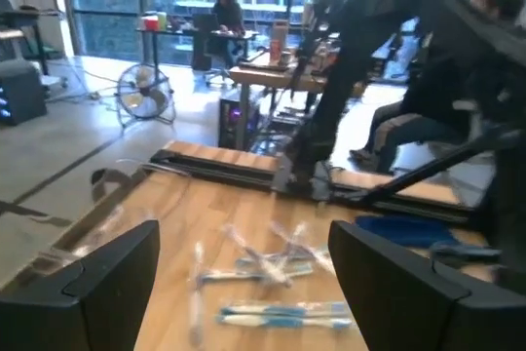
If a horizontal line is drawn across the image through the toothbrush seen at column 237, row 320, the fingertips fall above it.
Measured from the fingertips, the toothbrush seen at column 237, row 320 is 37.2 cm away.
